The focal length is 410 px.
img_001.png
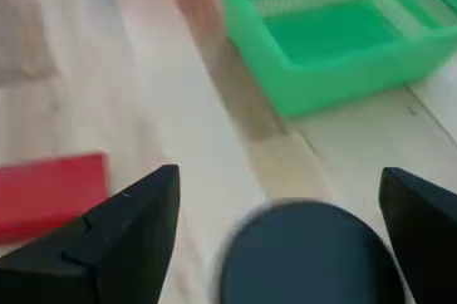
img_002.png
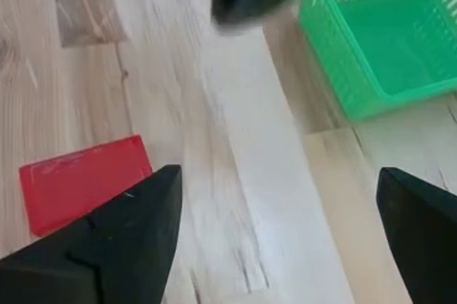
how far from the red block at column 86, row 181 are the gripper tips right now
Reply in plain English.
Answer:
I estimate 5.2in.
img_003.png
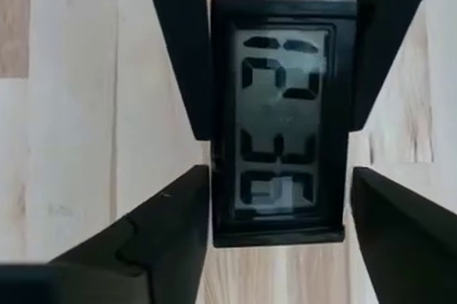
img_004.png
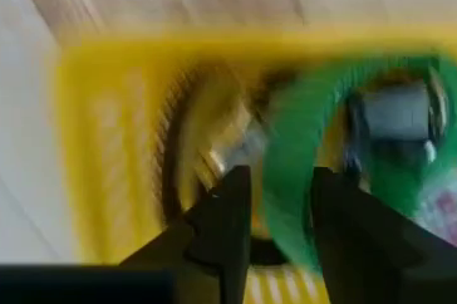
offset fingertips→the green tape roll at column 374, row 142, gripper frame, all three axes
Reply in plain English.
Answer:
Should be 1.2in right, 0.2in up and 0.7in forward.
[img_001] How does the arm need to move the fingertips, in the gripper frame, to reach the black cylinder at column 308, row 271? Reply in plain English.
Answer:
That's 0.2in right, 0.3in down and 0.9in back.
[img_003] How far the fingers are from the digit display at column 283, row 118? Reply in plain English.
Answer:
I'd put it at 0.8in.
